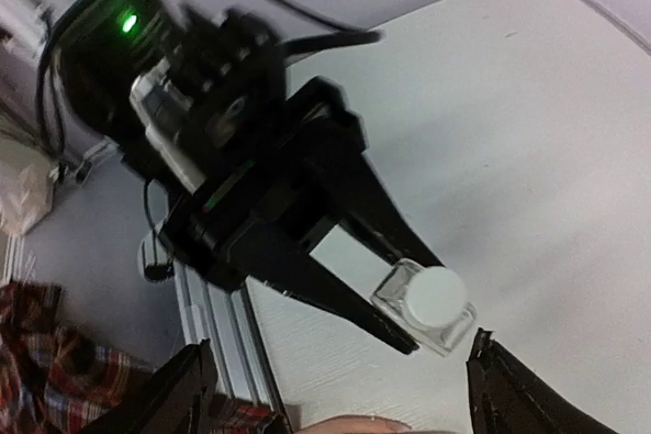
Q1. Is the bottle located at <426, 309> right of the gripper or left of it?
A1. For the bottle located at <426, 309>, it's right.

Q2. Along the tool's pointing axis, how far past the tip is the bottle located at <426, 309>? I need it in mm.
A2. 28 mm or so.

